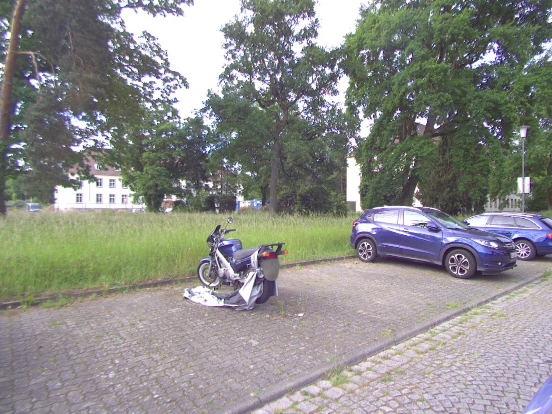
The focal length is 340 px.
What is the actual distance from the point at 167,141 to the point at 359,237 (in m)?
43.1

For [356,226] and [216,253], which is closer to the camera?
[216,253]

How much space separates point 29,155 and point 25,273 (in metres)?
15.0

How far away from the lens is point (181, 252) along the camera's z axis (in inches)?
300

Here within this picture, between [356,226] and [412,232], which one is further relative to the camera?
[356,226]

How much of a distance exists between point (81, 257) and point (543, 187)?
6561cm

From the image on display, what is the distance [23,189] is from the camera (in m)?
17.2

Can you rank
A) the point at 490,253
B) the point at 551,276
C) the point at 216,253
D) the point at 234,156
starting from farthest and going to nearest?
1. the point at 234,156
2. the point at 551,276
3. the point at 490,253
4. the point at 216,253

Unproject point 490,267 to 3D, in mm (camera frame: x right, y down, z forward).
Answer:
(4671, 1260, 7271)

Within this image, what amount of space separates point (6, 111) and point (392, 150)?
27.8 m

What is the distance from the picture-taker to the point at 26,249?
667 centimetres

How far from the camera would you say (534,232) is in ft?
34.0

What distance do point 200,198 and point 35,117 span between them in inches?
1159

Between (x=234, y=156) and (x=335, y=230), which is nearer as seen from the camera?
(x=335, y=230)

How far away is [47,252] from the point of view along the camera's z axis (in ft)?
21.9

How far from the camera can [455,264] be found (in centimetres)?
777

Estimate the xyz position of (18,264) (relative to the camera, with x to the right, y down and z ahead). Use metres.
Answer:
(-4.36, 0.94, 6.00)

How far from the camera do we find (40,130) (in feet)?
57.7

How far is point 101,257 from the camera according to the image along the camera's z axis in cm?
666

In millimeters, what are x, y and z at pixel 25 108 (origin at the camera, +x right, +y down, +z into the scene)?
(-13697, -5197, 19248)

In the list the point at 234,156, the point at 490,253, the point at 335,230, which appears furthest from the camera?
the point at 234,156

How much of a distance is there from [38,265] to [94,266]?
0.84m

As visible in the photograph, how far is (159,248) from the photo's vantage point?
7674 millimetres
